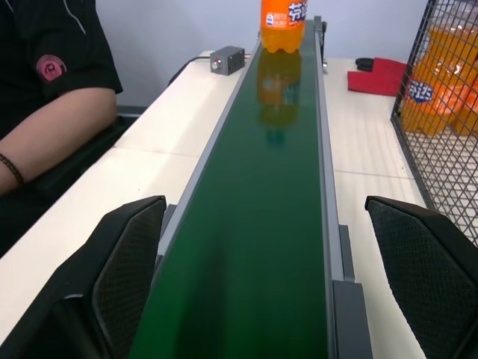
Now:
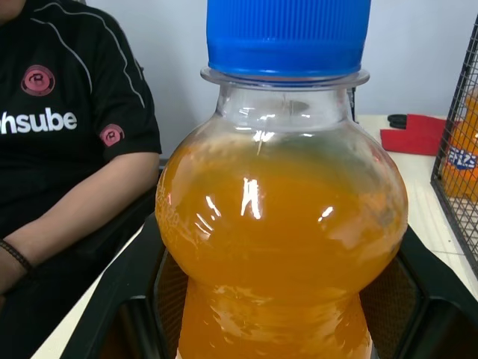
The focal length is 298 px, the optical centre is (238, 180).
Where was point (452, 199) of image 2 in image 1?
[407, 132]
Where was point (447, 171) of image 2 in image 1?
[406, 105]
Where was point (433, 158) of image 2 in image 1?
[395, 97]
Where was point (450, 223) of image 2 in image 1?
[404, 153]
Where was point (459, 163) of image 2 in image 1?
[418, 96]
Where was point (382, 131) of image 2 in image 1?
[349, 72]
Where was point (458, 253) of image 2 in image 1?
[409, 178]
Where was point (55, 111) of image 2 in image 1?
out of view
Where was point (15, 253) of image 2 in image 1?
out of view
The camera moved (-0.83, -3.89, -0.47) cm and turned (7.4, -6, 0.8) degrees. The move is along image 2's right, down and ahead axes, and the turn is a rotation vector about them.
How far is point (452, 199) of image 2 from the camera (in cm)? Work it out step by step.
In image 1: (407, 132)
Lens distortion: small
Corrected for the turn = (407, 132) rotated by (-7.4, 6, -0.8) degrees = (448, 166)
Parallax in y = 166 − 199 = -33 px
Pixels from centre = 166 − 180 = -14 px
Depth = (focal length × move down − pixels from centre × move ahead) ÷ parallax = (298 × (-3.89) − (-14) × (-0.47)) ÷ (-33) = (-1159.22 − 6.58) ÷ (-33) = -1165.8 ÷ (-33) = 35.3 cm
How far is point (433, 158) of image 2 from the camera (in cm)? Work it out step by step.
In image 1: (395, 97)
Lens distortion: small
Corrected for the turn = (395, 97) rotated by (-7.4, 6, -0.8) degrees = (431, 131)
Parallax in y = 131 − 158 = -27 px
Pixels from centre = 131 − 180 = -49 px
Depth = (focal length × move down − pixels from centre × move ahead) ÷ parallax = (298 × (-3.89) − (-49) × (-0.47)) ÷ (-27) = (-1159.22 − 23.03) ÷ (-27) = -1182.25 ÷ (-27) = 43.8 cm
